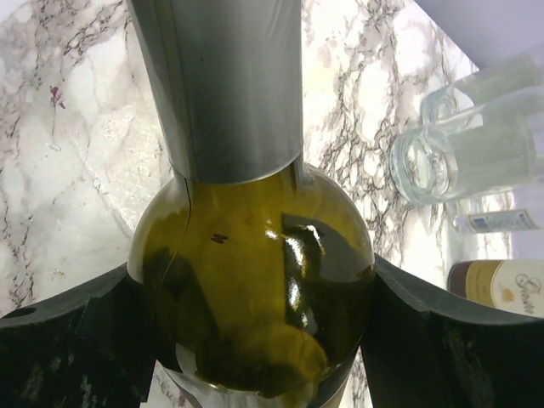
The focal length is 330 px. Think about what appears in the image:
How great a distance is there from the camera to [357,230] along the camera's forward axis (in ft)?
0.299

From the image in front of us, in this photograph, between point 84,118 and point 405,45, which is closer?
point 84,118

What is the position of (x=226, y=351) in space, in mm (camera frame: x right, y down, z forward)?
(-11, 32, 74)

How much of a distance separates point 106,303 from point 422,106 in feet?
1.536

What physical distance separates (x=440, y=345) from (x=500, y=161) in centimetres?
32.1

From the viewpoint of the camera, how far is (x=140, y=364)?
0.347 ft

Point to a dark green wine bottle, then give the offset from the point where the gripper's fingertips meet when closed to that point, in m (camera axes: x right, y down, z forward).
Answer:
(255, 280), offset (0.002, -0.003, -0.077)

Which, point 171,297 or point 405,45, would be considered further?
point 405,45

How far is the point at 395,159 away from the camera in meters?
0.382

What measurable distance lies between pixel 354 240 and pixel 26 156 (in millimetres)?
200

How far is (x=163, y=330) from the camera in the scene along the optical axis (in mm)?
80

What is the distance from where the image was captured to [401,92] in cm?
42.6

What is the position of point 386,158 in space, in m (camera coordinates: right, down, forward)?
(0.130, -0.056, 0.388)

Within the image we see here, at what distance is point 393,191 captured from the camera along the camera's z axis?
38.4 centimetres

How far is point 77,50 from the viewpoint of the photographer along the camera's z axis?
0.217 metres

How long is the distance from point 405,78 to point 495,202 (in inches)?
10.31

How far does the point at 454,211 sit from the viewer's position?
0.449 m

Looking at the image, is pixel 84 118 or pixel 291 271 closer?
pixel 291 271
